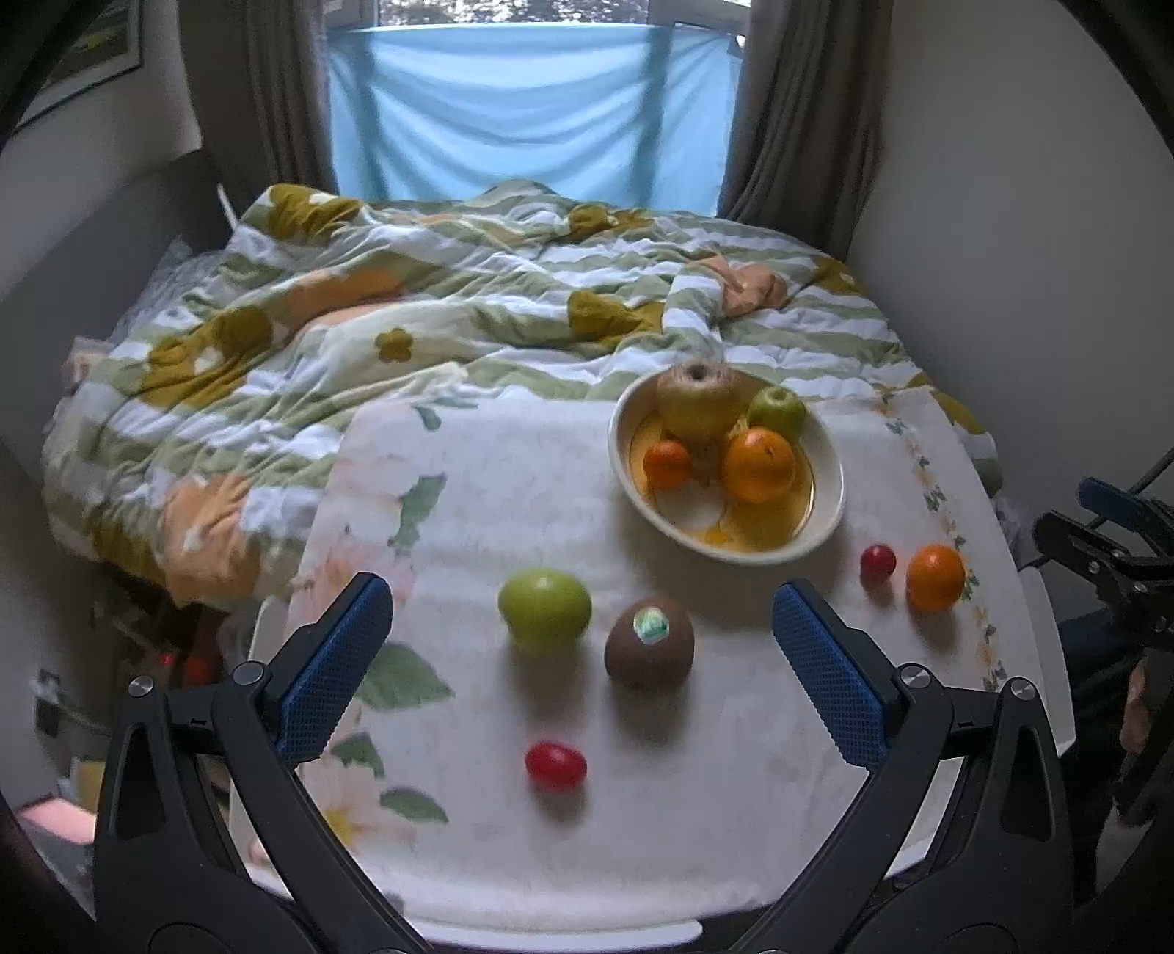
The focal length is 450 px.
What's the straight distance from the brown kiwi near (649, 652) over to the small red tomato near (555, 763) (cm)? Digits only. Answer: 8.3
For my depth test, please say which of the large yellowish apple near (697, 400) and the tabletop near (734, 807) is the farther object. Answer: large yellowish apple
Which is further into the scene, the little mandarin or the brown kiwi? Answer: little mandarin
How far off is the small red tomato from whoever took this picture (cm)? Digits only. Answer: 20.1
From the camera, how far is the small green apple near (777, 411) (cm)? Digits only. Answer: 34.5
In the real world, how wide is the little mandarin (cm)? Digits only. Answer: 3.7
